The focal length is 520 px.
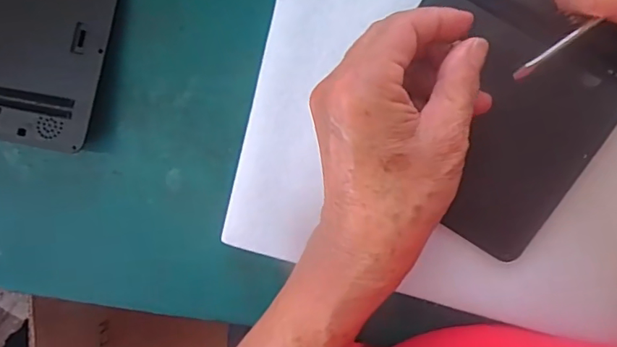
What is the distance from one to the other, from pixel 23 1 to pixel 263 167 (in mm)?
177

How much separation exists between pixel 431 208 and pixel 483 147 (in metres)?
0.078

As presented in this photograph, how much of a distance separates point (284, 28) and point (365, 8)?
46 mm

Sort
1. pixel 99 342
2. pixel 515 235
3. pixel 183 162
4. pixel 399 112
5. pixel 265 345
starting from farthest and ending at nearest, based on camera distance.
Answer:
1. pixel 99 342
2. pixel 183 162
3. pixel 515 235
4. pixel 265 345
5. pixel 399 112

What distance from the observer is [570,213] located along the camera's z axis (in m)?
0.291

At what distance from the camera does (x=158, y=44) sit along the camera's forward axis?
11.75 inches

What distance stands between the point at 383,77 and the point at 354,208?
0.056 metres

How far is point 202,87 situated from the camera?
301 mm

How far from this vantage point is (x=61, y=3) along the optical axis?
29.7 cm

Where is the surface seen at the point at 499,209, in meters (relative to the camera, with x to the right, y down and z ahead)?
(0.100, 0.018, 0.283)

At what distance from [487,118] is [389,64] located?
90 mm

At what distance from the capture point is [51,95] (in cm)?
29.7

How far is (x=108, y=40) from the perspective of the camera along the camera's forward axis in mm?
297

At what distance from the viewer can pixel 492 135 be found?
281 millimetres

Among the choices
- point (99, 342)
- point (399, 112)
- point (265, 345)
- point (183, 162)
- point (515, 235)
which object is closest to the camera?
point (399, 112)

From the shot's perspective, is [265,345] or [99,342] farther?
[99,342]

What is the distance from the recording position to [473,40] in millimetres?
243

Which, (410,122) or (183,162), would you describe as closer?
(410,122)

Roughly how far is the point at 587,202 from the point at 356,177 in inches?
5.77

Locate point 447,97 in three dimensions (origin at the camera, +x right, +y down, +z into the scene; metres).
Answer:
(0.061, -0.034, 0.234)

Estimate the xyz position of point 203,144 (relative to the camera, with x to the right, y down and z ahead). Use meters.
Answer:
(-0.062, -0.017, 0.307)

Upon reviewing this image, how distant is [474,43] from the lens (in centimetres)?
24.3

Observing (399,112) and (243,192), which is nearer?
(399,112)
